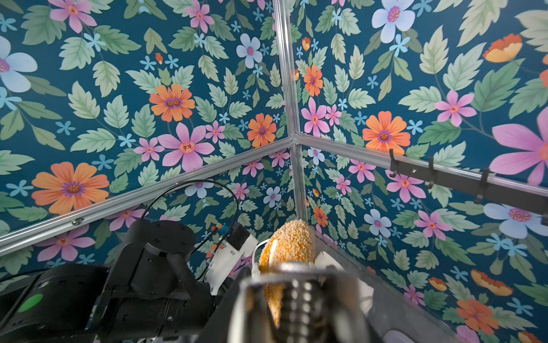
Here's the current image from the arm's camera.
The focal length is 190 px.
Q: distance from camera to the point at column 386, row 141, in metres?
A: 0.49 metres
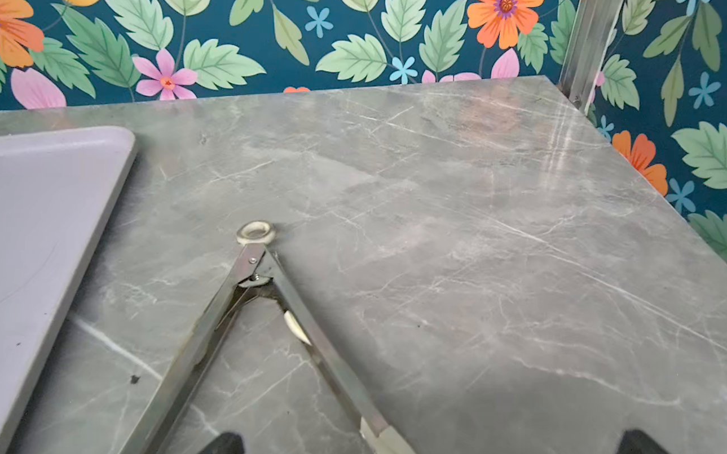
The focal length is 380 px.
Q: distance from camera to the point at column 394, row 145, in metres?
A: 0.34 metres
